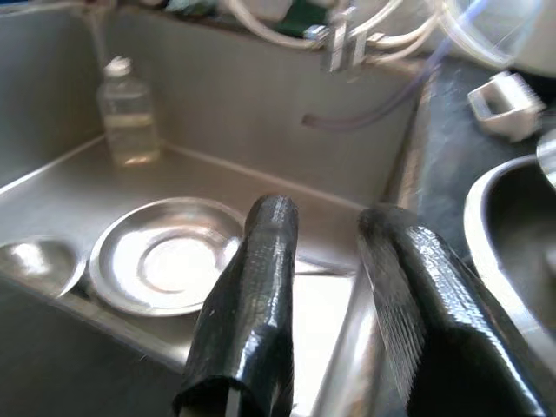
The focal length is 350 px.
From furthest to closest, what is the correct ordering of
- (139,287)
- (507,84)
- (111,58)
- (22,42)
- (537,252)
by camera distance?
(111,58)
(22,42)
(139,287)
(507,84)
(537,252)

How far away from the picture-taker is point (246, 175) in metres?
0.577

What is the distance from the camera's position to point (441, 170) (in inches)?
8.14

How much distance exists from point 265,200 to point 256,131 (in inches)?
17.73

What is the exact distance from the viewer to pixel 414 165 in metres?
0.213

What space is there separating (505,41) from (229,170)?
1.335 ft

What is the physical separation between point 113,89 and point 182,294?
0.327m

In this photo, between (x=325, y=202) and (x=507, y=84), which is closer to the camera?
(x=507, y=84)

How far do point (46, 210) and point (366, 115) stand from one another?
0.458 metres

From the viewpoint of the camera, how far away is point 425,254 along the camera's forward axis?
67 mm

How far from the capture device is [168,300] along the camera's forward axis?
397 mm

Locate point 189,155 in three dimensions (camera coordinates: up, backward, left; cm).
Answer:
(8.0, -61.2, 15.4)

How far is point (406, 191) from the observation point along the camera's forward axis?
0.627 feet

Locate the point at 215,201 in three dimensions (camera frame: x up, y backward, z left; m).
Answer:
(-0.002, -0.527, 0.095)

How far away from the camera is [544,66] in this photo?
0.958 feet

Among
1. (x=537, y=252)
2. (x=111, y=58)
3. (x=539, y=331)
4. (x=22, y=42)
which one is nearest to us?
(x=539, y=331)

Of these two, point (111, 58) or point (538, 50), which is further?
point (111, 58)

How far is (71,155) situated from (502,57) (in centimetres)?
61.9

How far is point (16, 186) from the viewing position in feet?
1.694

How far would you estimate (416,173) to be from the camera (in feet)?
0.668

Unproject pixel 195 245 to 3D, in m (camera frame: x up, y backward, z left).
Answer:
(-0.060, -0.462, 0.110)

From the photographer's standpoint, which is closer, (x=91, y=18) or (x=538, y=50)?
(x=538, y=50)

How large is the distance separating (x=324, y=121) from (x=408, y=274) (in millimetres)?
433
